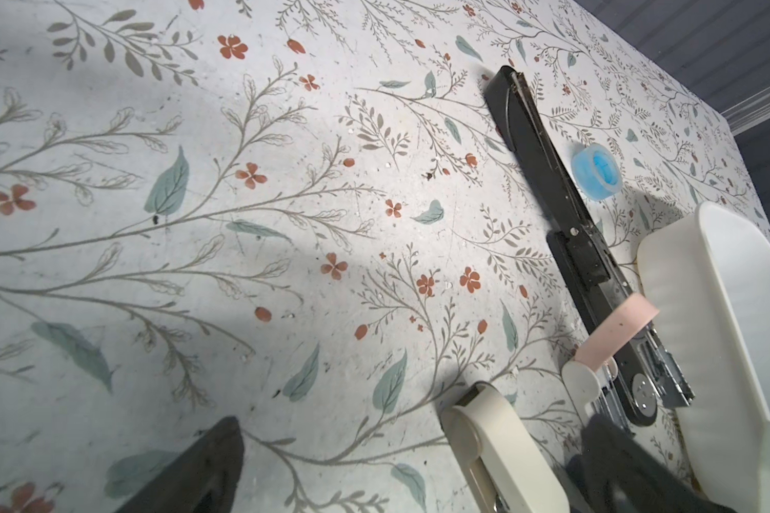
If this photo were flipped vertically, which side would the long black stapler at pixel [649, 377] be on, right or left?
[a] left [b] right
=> b
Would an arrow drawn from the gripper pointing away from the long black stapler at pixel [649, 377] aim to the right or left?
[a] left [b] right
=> a
